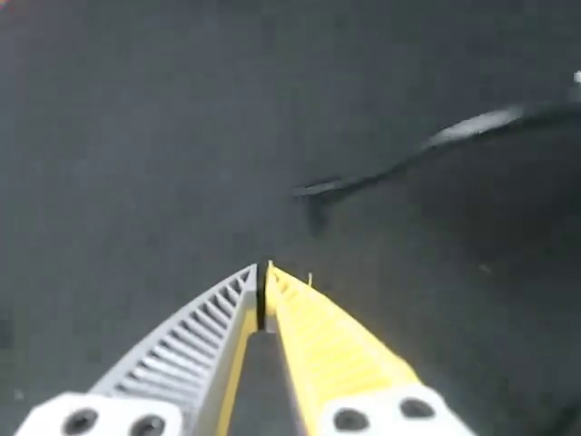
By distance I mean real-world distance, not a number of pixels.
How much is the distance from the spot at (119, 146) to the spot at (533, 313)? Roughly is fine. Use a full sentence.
The distance of the spot at (119, 146) from the spot at (533, 313) is about 26 cm.
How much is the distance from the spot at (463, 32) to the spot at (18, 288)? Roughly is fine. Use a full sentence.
The distance of the spot at (463, 32) from the spot at (18, 288) is about 33 cm.
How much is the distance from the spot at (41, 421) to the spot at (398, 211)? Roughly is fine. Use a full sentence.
The distance of the spot at (41, 421) from the spot at (398, 211) is about 17 cm.
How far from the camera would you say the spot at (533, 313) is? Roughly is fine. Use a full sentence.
From the lens, the spot at (533, 313) is about 18 cm away.
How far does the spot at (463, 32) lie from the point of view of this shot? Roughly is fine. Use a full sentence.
From the viewpoint of this photo, the spot at (463, 32) is 20 cm away.
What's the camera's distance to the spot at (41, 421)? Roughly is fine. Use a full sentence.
From the lens, the spot at (41, 421) is about 7 cm away.
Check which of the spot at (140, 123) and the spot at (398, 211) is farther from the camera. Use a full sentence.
In terms of distance to the camera, between the spot at (140, 123) and the spot at (398, 211) the larger belongs to the spot at (140, 123).
